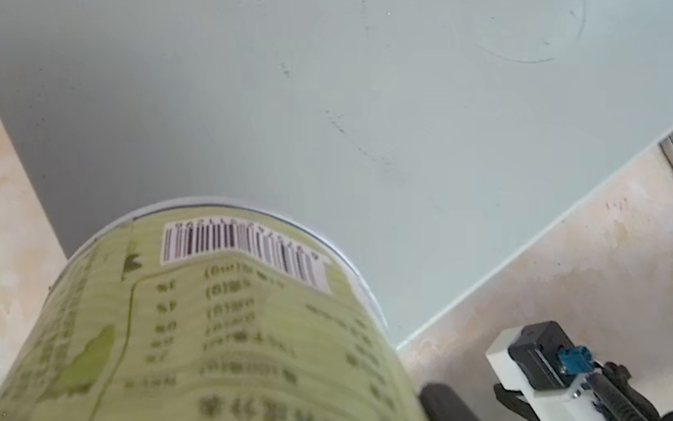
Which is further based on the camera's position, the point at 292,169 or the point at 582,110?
the point at 582,110

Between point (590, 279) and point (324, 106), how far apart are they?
1.691 ft

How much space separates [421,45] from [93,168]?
121 mm

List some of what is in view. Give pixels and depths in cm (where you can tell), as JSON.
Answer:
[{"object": "green can", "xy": [220, 317]}, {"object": "tabletop", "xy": [254, 2], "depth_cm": 18.4}]

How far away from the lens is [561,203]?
8.09 inches

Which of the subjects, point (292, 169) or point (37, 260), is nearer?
point (292, 169)

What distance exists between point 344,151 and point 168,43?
0.219ft

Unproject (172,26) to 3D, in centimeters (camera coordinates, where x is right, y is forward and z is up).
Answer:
(-5.5, 17.2, 5.8)

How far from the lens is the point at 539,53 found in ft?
0.714

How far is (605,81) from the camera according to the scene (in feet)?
0.735

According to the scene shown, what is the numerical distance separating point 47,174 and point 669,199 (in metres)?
0.681

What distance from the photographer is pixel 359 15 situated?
19.7cm

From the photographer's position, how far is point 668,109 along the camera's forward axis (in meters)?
0.229

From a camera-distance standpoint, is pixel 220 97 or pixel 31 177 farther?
pixel 220 97

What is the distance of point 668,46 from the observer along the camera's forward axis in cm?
23.7

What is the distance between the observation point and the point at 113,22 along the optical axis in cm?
16.5

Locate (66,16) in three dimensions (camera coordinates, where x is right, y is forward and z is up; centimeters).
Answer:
(-8.9, 16.0, 5.9)

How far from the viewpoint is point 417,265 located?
0.600 ft
